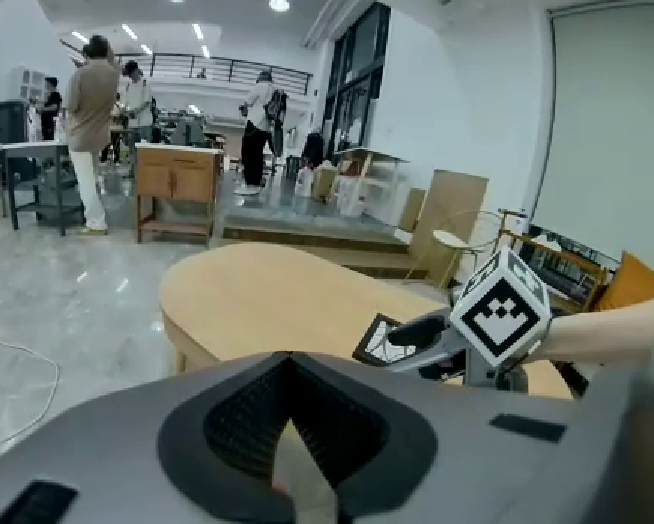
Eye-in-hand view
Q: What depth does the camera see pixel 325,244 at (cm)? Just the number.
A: 197.5
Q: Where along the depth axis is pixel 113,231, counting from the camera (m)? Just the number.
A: 1.427
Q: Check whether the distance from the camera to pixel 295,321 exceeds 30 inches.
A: Nope
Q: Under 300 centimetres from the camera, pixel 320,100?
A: Nope
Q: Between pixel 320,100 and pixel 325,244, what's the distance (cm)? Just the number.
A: 513.2
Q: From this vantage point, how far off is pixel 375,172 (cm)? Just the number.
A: 322.0
